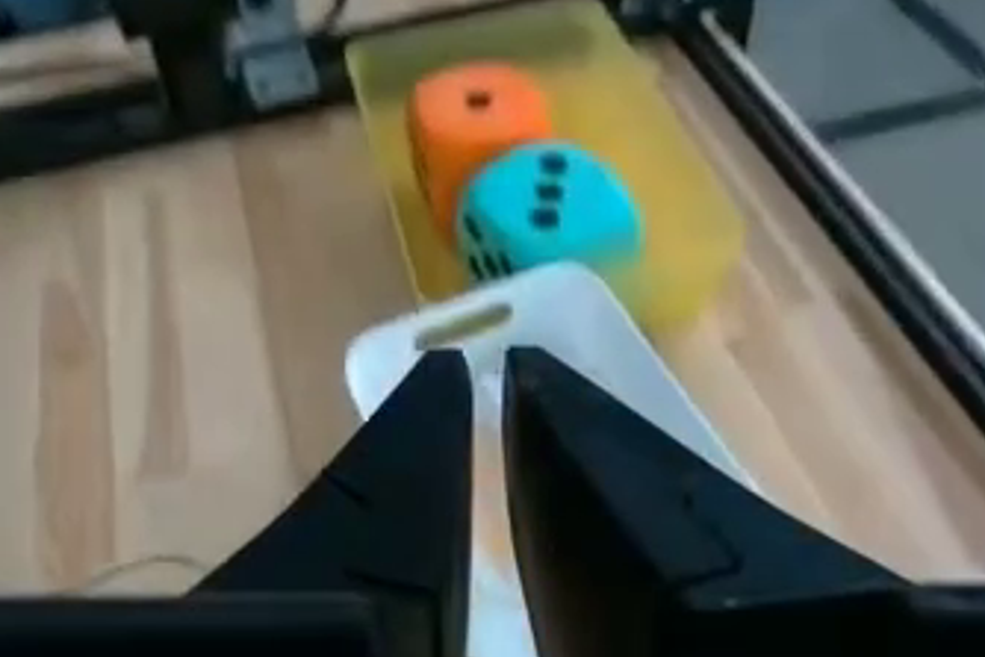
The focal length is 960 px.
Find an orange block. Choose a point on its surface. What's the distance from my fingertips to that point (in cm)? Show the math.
Where the fingertips would meet: at (502, 402), depth ≈ 10.9 cm
Orange block: at (479, 101), depth ≈ 59.9 cm
Ahead = object depth - fingertip depth = 59.9 - 10.9 = 49.0 cm
Right of the fingertips ≈ 3.3 cm
Down from the fingertips ≈ -10.4 cm
Distance = √(ahead² + right² + down²) = √(49.0² + 3.3² + (-10.4)²) = 50.2 cm
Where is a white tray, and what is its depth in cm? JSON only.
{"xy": [550, 307], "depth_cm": 50.5}
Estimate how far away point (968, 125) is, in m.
1.87
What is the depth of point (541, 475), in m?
0.09
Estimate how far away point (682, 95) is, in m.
0.70
